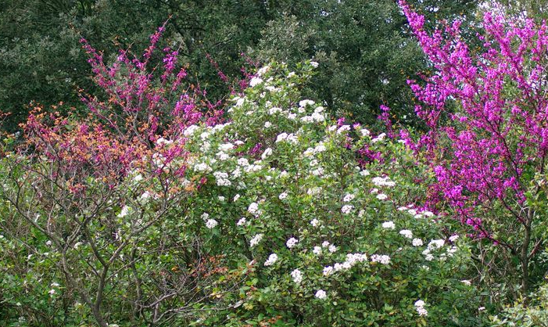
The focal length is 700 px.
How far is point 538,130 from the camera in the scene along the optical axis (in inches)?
252

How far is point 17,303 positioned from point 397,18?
1015 cm

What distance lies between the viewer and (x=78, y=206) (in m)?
4.86

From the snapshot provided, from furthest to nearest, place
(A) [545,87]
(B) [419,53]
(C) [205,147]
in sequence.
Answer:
(B) [419,53] > (A) [545,87] > (C) [205,147]

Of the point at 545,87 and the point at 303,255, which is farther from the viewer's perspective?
the point at 545,87

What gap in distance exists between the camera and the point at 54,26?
44.2 ft

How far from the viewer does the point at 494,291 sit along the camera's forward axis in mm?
5908

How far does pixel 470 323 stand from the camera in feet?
18.0

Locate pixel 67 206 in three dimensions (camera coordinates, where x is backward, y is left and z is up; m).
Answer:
(-5.33, 1.60, -0.33)

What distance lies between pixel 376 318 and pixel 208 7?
892 cm

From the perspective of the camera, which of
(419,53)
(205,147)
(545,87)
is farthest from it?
(419,53)

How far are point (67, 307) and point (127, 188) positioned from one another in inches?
44.5

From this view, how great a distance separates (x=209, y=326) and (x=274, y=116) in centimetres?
215

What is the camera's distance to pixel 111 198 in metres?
5.54

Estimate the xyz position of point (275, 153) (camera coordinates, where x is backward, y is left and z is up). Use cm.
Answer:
(-612, -1, 9)

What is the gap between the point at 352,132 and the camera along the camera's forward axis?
1190cm

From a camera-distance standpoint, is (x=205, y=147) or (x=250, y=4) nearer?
(x=205, y=147)

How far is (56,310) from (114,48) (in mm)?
8350

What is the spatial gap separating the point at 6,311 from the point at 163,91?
4118mm

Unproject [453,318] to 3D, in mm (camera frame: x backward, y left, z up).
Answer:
(-5256, -1337, -1161)

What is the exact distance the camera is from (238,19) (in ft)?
41.7

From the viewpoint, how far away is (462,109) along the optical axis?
8902 millimetres

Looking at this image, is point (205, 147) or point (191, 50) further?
point (191, 50)
